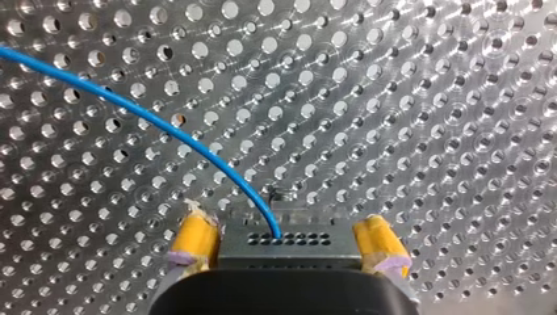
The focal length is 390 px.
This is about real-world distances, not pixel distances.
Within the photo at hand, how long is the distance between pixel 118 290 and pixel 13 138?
0.417 ft

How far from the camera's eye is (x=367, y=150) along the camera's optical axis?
25.3cm

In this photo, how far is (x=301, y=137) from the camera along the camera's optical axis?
250 mm

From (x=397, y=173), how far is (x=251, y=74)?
0.114 m

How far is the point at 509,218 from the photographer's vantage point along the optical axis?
274mm

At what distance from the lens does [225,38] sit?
226mm

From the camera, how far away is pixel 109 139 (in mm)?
248

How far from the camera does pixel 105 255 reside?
0.281 meters

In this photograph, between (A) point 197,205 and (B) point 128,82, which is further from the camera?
(A) point 197,205

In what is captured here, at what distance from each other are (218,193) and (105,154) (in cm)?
7.5

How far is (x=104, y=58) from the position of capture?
0.754 feet

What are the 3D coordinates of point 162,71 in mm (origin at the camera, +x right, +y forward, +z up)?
(-69, 233, 57)

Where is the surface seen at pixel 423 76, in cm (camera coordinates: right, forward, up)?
(8.5, 23.6, 5.5)

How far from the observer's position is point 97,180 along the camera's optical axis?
0.850ft

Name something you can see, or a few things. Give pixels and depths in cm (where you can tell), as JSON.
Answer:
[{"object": "perforated metal table", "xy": [406, 99], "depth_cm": 24.1}, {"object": "dark rectangular connector", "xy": [289, 252], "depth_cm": 11.4}, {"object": "thin blue cable", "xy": [166, 126]}]

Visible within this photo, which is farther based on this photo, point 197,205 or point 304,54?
point 197,205

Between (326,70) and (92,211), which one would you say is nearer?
(326,70)

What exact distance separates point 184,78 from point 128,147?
5.9cm
